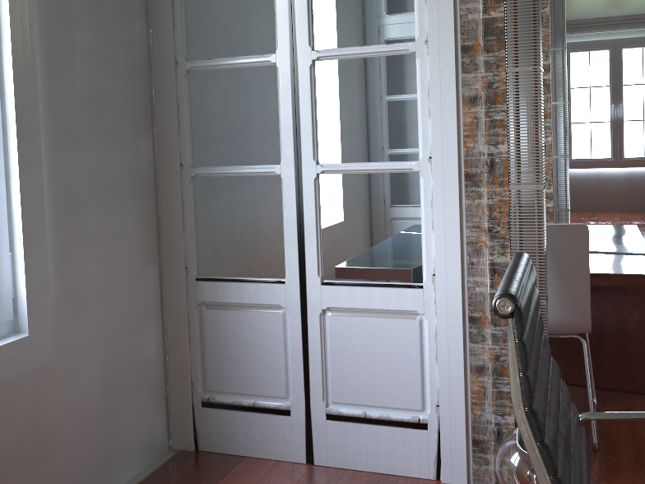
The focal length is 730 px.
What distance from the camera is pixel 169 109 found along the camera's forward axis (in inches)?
116

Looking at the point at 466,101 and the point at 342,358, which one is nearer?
the point at 466,101

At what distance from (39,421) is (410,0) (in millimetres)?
1916

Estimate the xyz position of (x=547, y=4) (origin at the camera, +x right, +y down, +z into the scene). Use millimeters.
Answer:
(1665, -1752, 5260)

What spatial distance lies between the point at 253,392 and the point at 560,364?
5.43 feet

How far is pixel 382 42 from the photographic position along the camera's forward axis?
8.62 ft

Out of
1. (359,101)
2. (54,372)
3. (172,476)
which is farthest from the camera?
(172,476)

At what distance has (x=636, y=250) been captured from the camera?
3.69 metres

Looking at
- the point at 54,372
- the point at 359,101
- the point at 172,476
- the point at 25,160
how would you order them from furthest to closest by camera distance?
1. the point at 172,476
2. the point at 359,101
3. the point at 54,372
4. the point at 25,160

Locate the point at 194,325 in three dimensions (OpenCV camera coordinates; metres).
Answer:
(-0.53, 0.34, 3.05)

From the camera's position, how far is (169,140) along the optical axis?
296 cm

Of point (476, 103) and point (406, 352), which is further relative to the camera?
point (406, 352)

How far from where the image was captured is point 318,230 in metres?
2.81

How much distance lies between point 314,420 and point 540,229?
1.15 meters

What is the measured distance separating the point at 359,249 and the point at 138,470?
1245mm

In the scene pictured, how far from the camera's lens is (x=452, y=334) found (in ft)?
8.75

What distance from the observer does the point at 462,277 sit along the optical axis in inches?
104

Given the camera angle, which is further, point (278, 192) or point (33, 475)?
point (278, 192)

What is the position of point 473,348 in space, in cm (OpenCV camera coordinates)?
(54, 38, 264)

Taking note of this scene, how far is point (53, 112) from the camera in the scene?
2436 millimetres

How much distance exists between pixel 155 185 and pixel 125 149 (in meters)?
0.25

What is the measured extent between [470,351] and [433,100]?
2.97 ft

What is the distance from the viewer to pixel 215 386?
10.1ft
